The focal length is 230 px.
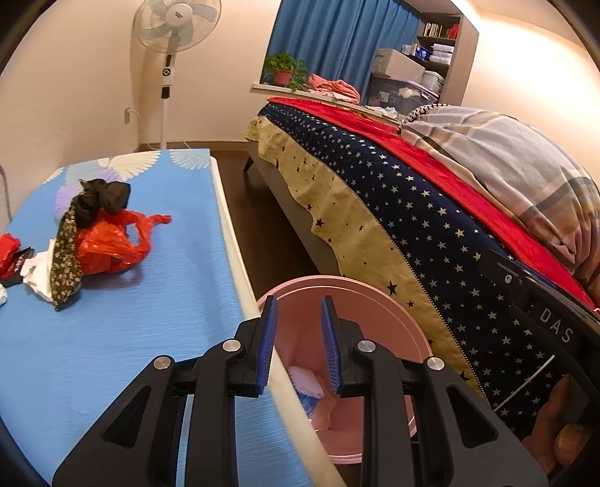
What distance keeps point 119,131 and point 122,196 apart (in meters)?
1.05

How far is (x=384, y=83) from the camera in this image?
185.4cm

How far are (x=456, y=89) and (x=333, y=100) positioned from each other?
162.3 cm

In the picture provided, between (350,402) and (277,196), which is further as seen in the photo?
(277,196)

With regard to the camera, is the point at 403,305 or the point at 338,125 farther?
the point at 338,125

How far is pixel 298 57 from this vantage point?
5.328 ft

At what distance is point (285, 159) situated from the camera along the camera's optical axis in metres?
0.70

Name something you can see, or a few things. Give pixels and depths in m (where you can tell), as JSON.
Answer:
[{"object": "dark floral strip", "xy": [66, 262]}, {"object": "red wrapper", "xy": [8, 251]}, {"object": "blue-topped table", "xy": [112, 337], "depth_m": 0.145}, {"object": "bin", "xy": [375, 299], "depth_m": 0.325}, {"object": "red plastic bag", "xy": [108, 243], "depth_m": 0.160}]

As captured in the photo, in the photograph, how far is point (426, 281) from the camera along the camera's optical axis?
297 millimetres

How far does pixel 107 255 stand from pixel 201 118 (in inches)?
56.51

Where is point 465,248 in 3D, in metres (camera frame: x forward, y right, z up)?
(0.240, 0.210, -0.005)

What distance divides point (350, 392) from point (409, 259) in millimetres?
300

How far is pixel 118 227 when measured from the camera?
17.3 cm

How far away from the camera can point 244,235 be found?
0.87 metres

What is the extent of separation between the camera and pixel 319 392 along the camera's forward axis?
1.271 feet

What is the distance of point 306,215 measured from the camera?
60.5 cm

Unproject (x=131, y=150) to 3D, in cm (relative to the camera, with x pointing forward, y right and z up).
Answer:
(100.5, -99.6, 55.6)

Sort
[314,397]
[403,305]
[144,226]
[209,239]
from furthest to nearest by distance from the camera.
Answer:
[314,397], [403,305], [209,239], [144,226]
